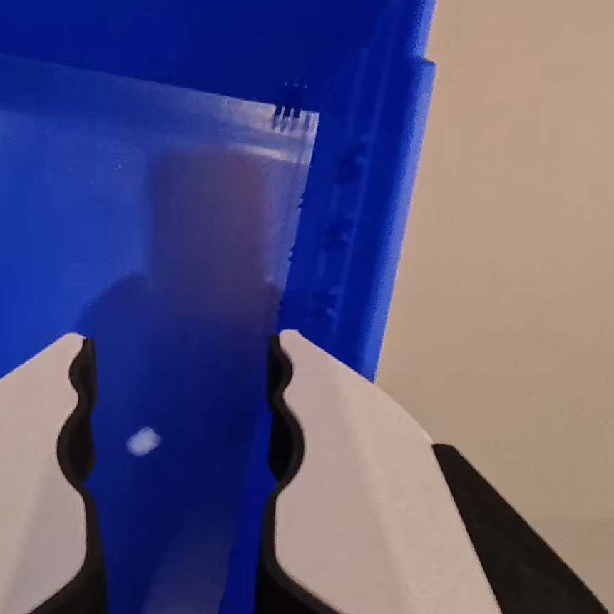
**Question:** How much distance separates the camera from the surface at (334, 535) in mm?
**Answer:** about 78 mm

**Question:** Would you say the surface at (523, 349) sits under 200 mm away from the camera? (Y/N)
**Answer:** N

**Question:** The surface at (504, 377) and the surface at (419, 108): which is further from the camera?
**Answer:** the surface at (504, 377)

**Question:** When you look at this photo, can you tell me which of the two, the surface at (250, 307) or the surface at (309, 482), is positioned farther away from the camera that took it?
**Answer:** the surface at (250, 307)

**Question:** distance camera the surface at (443, 317)
I need it in mm.
**Answer:** about 271 mm

**Question:** What's the distance between the surface at (443, 317) and the surface at (504, 377) in mm?
**Answer:** about 38 mm

